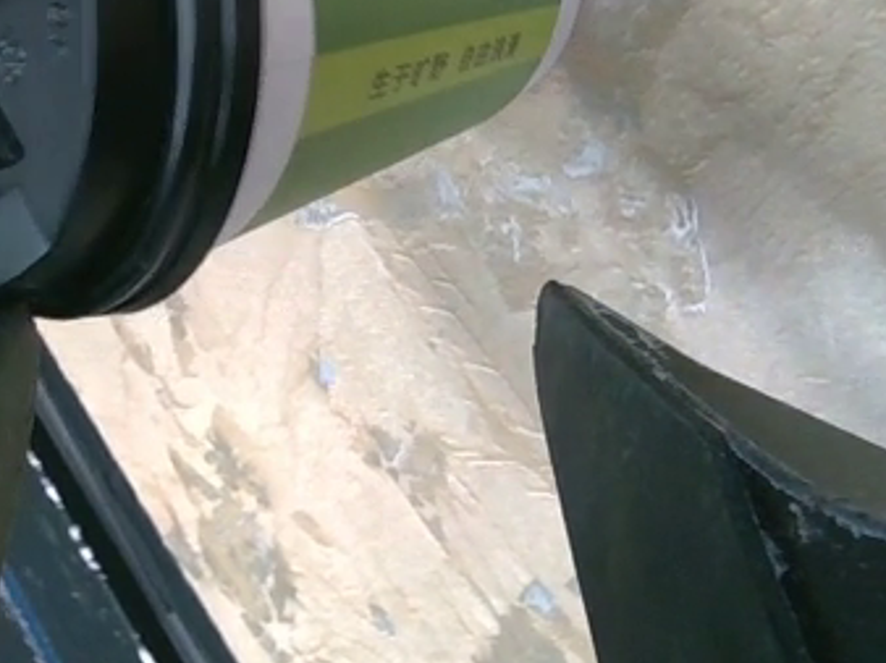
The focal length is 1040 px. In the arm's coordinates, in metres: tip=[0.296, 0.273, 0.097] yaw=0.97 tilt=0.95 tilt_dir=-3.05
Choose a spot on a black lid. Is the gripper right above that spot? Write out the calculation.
Black lid: at (43, 153)
Where the gripper would land: (577, 205)
Error right in the image ≈ -0.006 m
Error up in the image ≈ 0.026 m
Image right, in the arm's axes = (cos(yaw), sin(yaw)) = (cos(0.97), sin(0.97)) = (0.565, 0.825)
Image up, in the arm's axes = (-sin(yaw), cos(yaw)) = (-0.825, 0.565)
Move = error right * image right + error up * image up = -0.006 * (0.565, 0.825) + 0.026 * (-0.825, 0.565) = (-0.025, 0.010) m
New position = tip + move = (0.296, 0.273) + (-0.025, 0.010) = (0.271, 0.283) m
Length of the move = sqrt((-0.025)^2 + 0.010^2) = 0.027 m
Lined up (within 0.02 m)? 0.027 >= 0.02, so no
